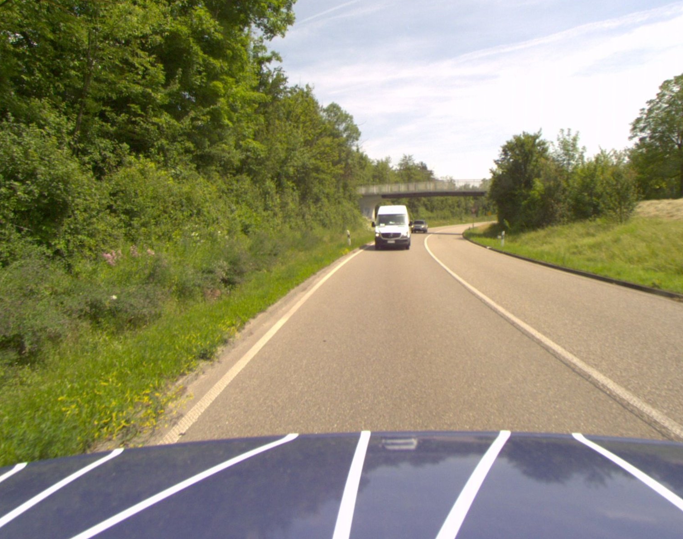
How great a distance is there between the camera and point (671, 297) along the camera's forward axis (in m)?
8.09

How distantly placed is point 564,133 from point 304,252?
21.8m

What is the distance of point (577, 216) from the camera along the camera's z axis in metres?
24.1

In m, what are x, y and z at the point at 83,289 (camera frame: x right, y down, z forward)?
(-4.24, 0.29, 7.17)

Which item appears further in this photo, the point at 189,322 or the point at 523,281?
the point at 523,281

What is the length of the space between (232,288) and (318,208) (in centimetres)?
2169

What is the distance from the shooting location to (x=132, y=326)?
6.46m

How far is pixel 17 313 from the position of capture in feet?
17.7

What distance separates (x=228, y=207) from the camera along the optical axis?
16402 mm

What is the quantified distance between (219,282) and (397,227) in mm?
15978

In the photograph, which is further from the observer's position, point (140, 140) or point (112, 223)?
point (140, 140)

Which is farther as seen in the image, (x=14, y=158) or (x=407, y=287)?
(x=407, y=287)

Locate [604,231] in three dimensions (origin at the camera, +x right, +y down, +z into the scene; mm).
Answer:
(12962, -1879, 19352)

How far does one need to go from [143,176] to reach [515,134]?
1354 inches

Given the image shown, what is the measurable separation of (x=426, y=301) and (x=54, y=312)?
244 inches

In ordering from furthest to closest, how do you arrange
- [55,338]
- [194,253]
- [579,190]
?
[579,190], [194,253], [55,338]

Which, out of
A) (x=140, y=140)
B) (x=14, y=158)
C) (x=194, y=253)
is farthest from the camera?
(x=140, y=140)

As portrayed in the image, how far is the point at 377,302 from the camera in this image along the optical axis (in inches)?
342

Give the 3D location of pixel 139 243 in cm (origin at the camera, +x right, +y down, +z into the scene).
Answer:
(-454, -64, 962)

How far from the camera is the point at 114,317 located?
21.4 feet

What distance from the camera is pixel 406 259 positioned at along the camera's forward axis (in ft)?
57.4

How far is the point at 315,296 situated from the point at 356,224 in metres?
30.2

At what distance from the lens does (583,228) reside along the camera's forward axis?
73.3ft
